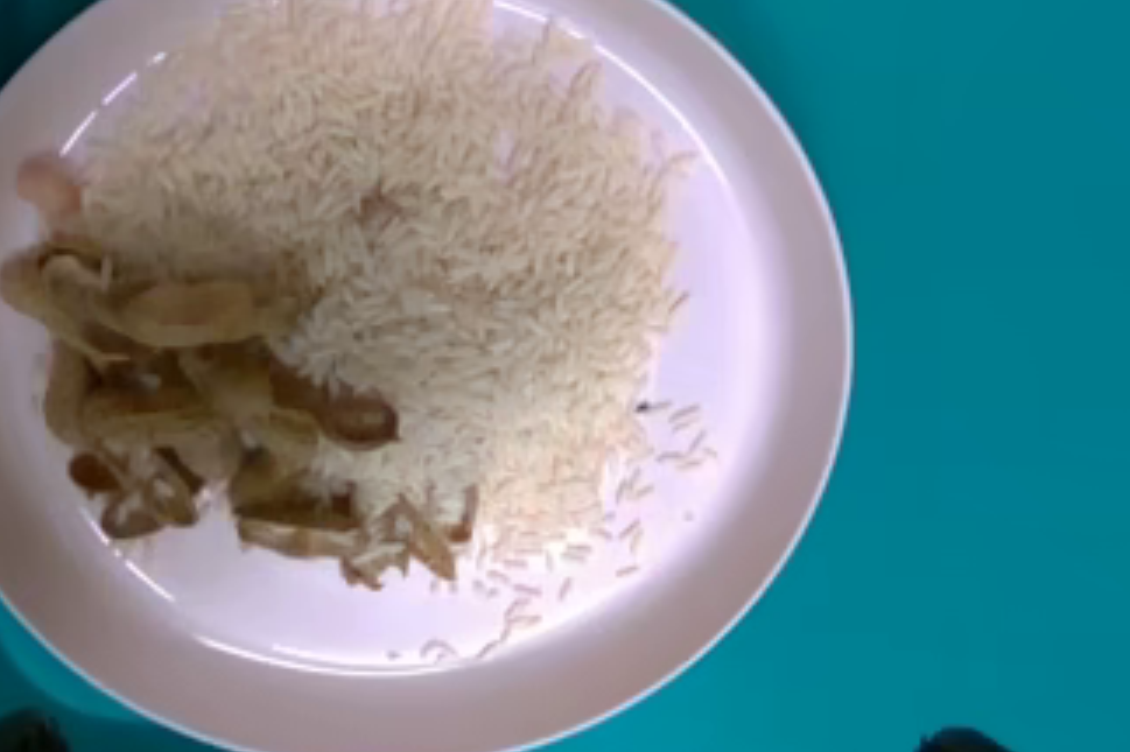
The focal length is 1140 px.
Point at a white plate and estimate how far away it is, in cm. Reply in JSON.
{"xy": [309, 669], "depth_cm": 26.7}
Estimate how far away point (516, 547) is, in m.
0.26
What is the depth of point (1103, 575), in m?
0.29
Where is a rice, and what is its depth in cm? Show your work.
Position in the image: (372, 155)
Endpoints: (225, 15), (635, 456)
Size in the image = √((635 − 225)² + (456 − 15)²) = 602 px
Real size ≈ 12.3 cm
Depth = focal length × real size / size in the image = 1140 × 12.3 / 602 = 23.3 cm
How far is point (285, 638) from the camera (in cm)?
26.4
